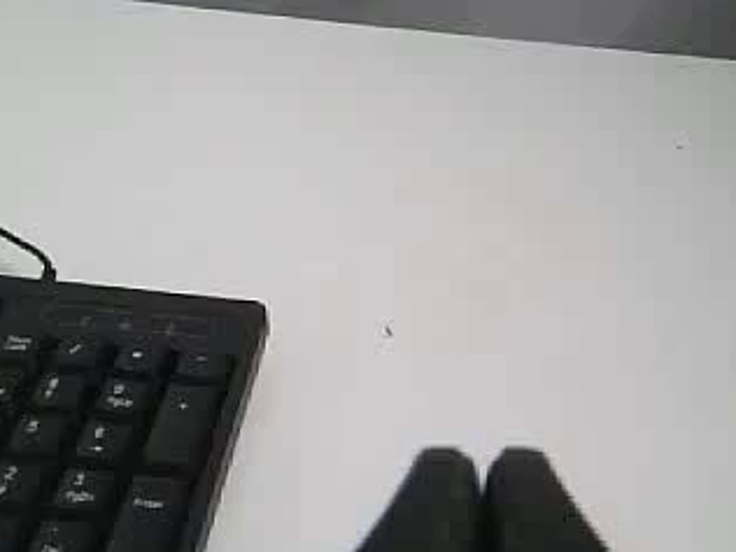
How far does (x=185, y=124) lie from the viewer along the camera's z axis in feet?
1.82

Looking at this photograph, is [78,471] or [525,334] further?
[525,334]

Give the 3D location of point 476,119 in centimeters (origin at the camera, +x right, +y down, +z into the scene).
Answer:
(5.5, -7.9, 57.8)

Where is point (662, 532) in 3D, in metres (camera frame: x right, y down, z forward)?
(0.092, 0.080, 0.355)

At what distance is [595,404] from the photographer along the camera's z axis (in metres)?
0.40

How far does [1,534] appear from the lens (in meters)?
0.32

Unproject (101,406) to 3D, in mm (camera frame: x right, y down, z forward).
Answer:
(-80, 40, 358)

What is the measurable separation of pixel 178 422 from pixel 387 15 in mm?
590

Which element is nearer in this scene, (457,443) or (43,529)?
(43,529)

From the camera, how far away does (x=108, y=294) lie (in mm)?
407

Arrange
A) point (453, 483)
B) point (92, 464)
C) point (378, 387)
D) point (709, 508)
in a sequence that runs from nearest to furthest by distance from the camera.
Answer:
point (453, 483) < point (92, 464) < point (709, 508) < point (378, 387)

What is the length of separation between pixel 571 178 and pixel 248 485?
0.24m

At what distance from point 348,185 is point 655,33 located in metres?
0.45

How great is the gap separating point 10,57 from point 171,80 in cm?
8.2

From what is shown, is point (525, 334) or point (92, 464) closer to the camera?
point (92, 464)

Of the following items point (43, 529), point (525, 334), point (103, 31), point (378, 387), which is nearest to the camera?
point (43, 529)

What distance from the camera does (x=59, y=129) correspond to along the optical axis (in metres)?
0.55

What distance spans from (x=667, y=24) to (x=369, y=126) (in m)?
0.40

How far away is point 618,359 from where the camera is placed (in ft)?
1.39

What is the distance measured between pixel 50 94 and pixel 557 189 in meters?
0.25

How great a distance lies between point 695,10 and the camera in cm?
86.4

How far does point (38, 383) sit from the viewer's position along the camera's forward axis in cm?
37.0

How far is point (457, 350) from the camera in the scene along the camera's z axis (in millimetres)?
425
